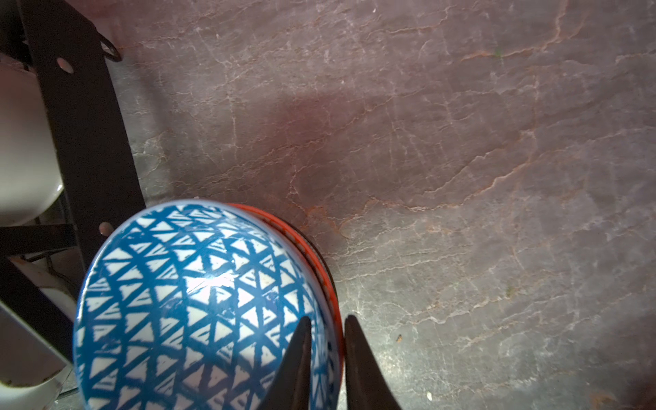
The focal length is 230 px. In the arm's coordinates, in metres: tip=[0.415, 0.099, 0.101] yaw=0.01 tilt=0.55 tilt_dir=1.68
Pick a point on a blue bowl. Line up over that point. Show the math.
Blue bowl: at (201, 289)
Where the gripper would land: (321, 331)
Error right in the image ≈ -0.068 m
Error up in the image ≈ 0.007 m
Image right, in the arm's axes = (cos(yaw), sin(yaw)) = (cos(0.01), sin(0.01)) = (1.000, 0.010)
Image up, in the arm's axes = (-sin(yaw), cos(yaw)) = (-0.010, 1.000)
Move = error right × image right + error up × image up = -0.068 × (1.000, 0.010) + 0.007 × (-0.010, 1.000) = (-0.068, 0.006) m
New position = tip + move = (0.415, 0.099) + (-0.068, 0.006) = (0.347, 0.105) m
Length of the move = √((-0.068)² + 0.006²) = 0.068 m
Lined up to begin with (within 0.02 m)? 0.068 ≥ 0.02, so no
